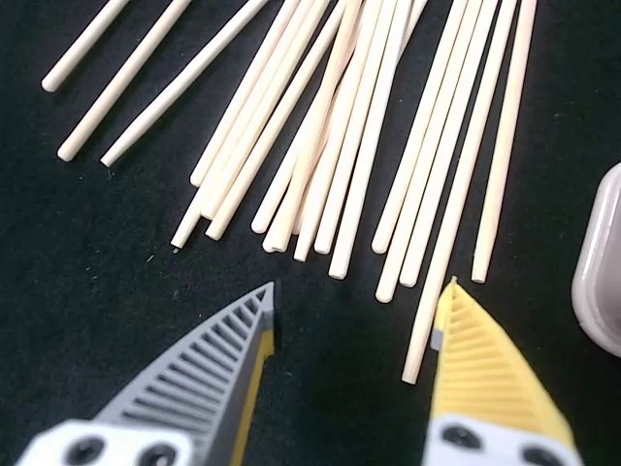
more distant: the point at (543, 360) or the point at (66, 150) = point at (66, 150)
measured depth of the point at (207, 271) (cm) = 17
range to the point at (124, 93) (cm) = 19
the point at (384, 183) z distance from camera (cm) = 18
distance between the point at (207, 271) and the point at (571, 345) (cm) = 14
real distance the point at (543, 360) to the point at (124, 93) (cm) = 20
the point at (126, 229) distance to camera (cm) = 18
